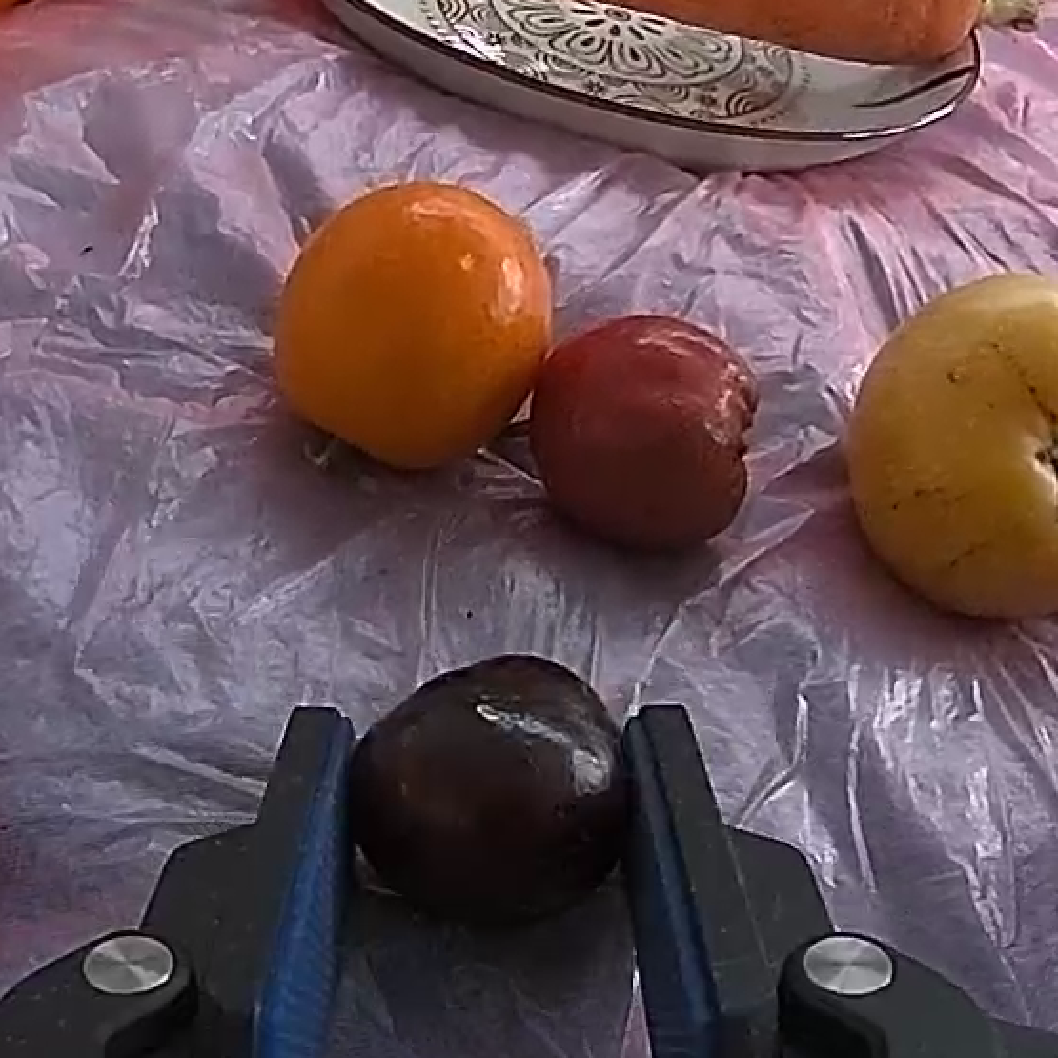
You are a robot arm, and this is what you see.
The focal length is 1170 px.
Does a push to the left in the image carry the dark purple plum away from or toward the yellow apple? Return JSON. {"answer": "away from"}
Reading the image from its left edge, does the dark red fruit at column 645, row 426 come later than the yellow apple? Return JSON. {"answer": "no"}
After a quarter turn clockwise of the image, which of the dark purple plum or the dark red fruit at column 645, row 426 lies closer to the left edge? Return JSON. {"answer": "the dark purple plum"}
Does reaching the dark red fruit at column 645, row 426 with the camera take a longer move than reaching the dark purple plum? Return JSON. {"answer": "yes"}
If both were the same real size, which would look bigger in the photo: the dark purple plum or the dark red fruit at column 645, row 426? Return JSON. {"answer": "the dark purple plum"}
